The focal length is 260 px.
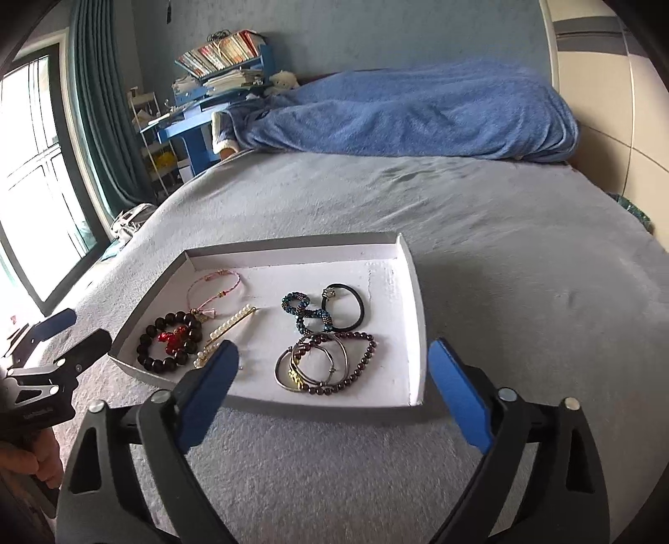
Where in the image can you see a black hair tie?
(356, 301)

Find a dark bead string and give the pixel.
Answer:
(317, 364)

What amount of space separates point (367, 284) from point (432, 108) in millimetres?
776

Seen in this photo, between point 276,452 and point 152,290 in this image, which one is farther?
point 152,290

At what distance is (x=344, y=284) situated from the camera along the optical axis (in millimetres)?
262

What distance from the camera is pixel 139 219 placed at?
1.240m

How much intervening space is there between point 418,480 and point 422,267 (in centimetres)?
21.9

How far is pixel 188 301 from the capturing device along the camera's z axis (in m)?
0.285

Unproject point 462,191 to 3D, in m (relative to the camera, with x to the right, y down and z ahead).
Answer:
(0.254, -0.162, 0.435)

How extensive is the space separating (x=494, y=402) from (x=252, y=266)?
30.1 centimetres

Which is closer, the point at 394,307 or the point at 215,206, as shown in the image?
the point at 394,307

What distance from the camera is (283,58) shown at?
1.206 metres

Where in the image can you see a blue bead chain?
(299, 312)

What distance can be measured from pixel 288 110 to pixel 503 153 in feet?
2.543

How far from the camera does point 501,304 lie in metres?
0.215

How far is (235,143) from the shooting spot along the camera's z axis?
849mm

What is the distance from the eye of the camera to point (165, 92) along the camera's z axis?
1355 millimetres

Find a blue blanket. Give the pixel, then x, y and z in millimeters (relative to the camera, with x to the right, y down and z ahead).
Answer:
(418, 112), at (285, -530, 688)

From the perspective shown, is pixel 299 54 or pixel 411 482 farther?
pixel 299 54

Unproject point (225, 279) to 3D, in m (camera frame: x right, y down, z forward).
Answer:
(-0.134, 0.006, 0.308)

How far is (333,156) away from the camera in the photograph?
2.444 feet

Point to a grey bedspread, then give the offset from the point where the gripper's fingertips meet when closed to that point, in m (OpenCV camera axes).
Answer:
(501,260), offset (0.209, -0.054, 0.137)
